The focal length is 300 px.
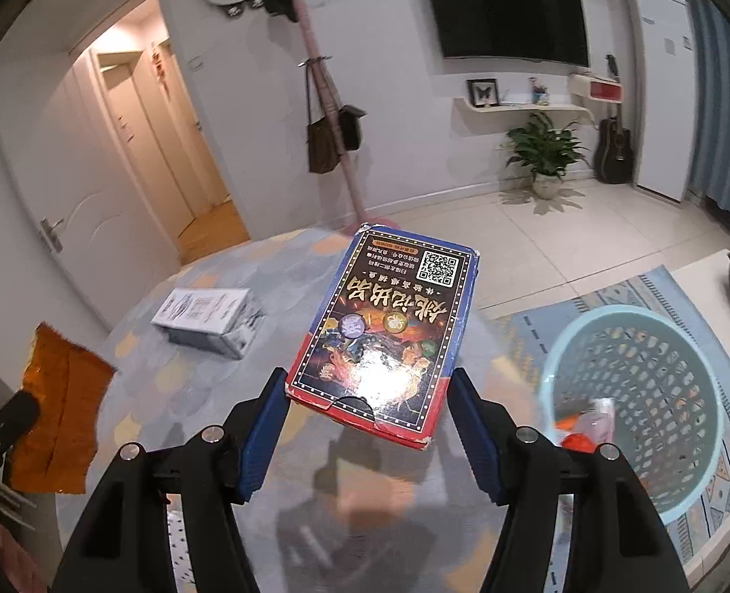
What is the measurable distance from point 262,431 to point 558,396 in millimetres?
380

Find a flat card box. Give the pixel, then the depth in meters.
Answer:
(386,336), 0.115 meters

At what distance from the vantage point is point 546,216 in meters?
1.479

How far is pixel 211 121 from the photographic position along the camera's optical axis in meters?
1.292

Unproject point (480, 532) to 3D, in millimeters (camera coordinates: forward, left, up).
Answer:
(122, -63, -131)

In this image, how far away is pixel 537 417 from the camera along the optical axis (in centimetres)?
16.2

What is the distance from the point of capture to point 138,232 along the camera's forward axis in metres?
1.626

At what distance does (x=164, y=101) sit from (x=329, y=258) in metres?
3.213

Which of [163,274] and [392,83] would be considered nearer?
[392,83]

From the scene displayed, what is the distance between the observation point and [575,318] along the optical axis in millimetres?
565

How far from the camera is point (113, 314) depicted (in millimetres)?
1245

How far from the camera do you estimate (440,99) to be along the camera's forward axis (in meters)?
1.370

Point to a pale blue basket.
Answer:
(634,404)

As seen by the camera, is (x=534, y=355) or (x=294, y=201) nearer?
(x=534, y=355)

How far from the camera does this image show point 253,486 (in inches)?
2.68

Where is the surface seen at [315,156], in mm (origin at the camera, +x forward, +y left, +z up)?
(1254, 223, 627)

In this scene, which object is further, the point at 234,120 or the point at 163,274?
the point at 163,274

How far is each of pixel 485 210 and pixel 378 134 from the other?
2.464 ft

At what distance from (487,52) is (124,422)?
1.924 metres
